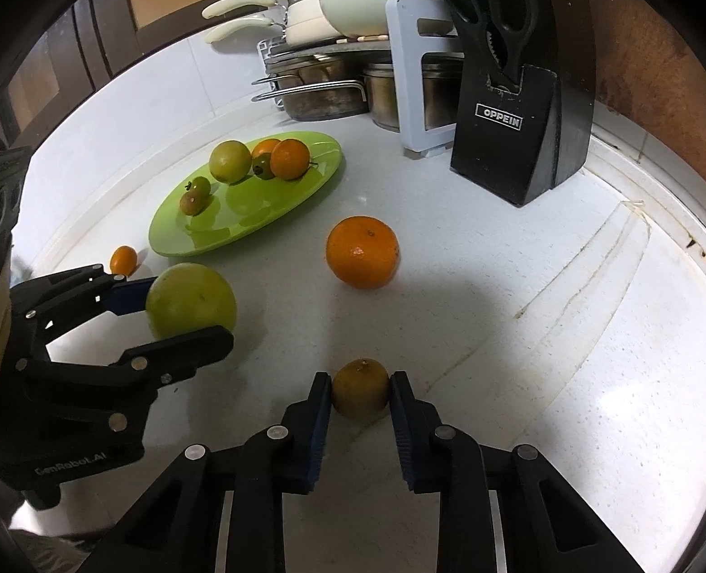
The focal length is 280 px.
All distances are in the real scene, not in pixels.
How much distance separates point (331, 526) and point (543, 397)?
11.8 centimetres

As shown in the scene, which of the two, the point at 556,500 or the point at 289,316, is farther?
the point at 289,316

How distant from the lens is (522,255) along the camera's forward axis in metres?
0.16

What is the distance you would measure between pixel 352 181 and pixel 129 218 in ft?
1.19

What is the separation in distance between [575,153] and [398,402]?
0.28 meters

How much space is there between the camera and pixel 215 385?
0.14 meters

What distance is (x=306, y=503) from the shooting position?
3.78 inches

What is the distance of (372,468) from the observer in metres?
0.10

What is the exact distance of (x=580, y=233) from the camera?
16.8cm

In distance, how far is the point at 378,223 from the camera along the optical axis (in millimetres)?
151

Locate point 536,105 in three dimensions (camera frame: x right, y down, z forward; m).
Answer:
(0.124, -0.128, 0.130)

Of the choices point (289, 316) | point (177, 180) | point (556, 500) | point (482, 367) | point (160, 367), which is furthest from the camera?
point (177, 180)

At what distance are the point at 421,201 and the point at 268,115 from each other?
18.01 inches

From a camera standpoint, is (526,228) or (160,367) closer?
(160,367)

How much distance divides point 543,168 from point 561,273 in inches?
3.45

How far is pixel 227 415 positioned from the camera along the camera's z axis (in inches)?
5.03

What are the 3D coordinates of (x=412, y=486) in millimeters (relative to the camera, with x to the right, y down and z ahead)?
(16, 54, 60)

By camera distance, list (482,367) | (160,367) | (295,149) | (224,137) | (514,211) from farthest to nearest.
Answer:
(224,137)
(295,149)
(514,211)
(482,367)
(160,367)

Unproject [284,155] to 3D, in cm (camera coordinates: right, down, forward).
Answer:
(-6.2, -12.0, 22.9)

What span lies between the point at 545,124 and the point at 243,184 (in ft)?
0.94

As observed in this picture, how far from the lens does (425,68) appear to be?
0.19m

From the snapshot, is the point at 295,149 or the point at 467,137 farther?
the point at 295,149

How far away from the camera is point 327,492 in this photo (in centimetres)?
9.9
